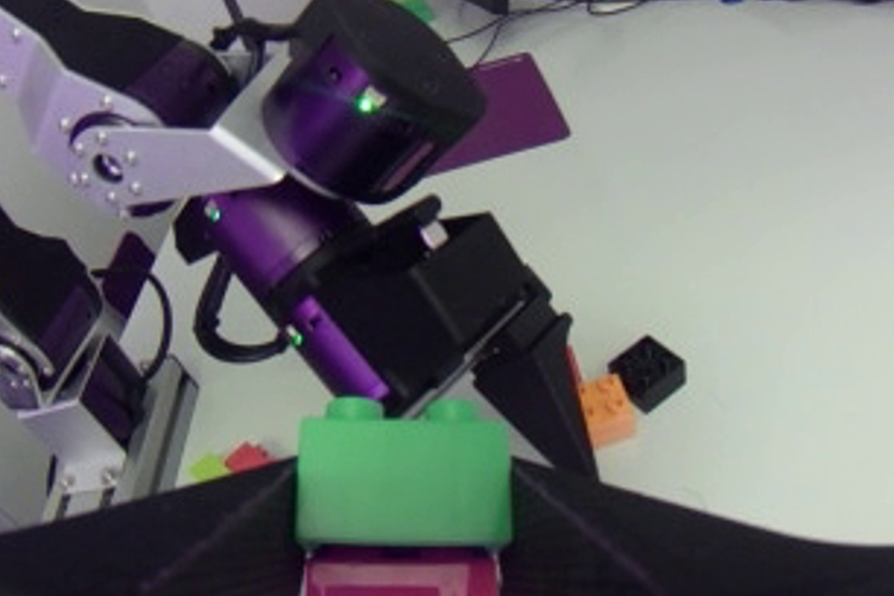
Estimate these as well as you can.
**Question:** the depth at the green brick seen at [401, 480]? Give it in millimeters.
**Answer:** ~95 millimeters.

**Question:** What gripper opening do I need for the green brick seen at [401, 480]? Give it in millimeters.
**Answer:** ~18 millimeters.

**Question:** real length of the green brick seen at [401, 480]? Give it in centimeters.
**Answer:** ~3.1 centimeters.

